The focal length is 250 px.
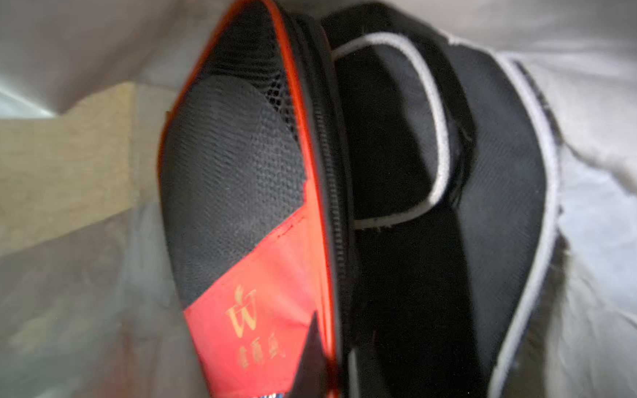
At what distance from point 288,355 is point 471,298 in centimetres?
8.3

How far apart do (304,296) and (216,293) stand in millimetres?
67

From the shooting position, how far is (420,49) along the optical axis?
93mm

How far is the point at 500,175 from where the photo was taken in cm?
9.2

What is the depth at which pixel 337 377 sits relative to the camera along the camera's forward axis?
0.073m

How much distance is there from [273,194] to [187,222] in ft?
0.272

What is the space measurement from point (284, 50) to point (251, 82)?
0.082ft

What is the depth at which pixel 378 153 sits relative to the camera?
0.358 feet

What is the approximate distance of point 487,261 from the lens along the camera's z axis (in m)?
0.098

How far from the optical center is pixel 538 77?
0.262 feet

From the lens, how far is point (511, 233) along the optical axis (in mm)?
93

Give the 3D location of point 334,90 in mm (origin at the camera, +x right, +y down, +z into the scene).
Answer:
(6, -37, 87)

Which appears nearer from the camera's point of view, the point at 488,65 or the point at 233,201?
the point at 488,65

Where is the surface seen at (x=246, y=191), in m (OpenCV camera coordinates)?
(-0.033, -0.004, 0.113)

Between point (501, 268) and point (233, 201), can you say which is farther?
point (233, 201)

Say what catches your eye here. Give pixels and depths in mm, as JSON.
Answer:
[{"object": "black-and-red zipped ping pong case", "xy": [238, 208], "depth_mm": 119}]

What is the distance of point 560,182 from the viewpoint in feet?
0.275

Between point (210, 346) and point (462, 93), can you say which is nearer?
point (462, 93)
